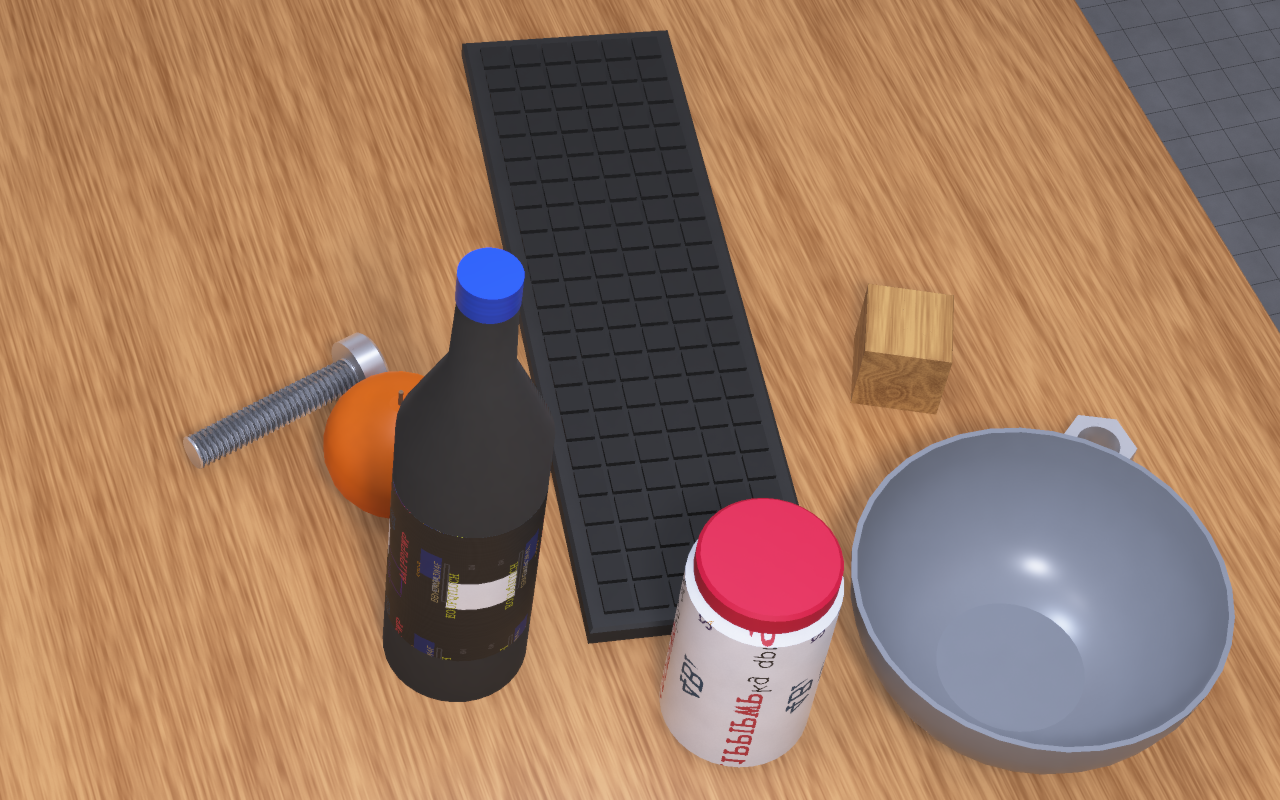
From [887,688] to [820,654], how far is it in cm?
5.6

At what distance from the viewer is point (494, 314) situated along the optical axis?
1237 millimetres

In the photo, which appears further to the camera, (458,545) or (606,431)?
(606,431)

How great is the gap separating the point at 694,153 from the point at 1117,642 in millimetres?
402

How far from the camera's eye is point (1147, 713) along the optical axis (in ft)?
4.783

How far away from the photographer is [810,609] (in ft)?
4.398

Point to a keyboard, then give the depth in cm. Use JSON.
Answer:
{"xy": [624, 311], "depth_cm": 160.1}

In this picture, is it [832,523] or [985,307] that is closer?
[832,523]

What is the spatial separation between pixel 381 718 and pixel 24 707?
0.594 ft

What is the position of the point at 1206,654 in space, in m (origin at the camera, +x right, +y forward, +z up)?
(0.293, 1.446, -0.132)

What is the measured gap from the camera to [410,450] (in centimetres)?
131.0

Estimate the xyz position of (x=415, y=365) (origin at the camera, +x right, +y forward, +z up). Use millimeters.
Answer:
(-127, 1583, 20)

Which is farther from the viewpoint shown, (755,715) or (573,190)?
(573,190)

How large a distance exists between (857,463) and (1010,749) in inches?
9.68

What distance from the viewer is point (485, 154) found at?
167.3cm

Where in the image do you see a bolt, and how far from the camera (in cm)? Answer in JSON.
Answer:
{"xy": [288, 402], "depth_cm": 152.5}

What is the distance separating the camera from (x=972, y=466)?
59.17 inches

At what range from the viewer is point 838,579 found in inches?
53.26

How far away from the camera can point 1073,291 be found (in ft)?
5.477
